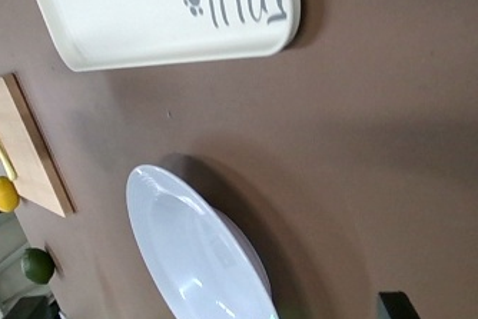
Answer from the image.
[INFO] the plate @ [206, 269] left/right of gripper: left
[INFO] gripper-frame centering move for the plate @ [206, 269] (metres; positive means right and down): (-0.028, 0.138)
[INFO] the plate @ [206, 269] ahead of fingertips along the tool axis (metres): 0.337
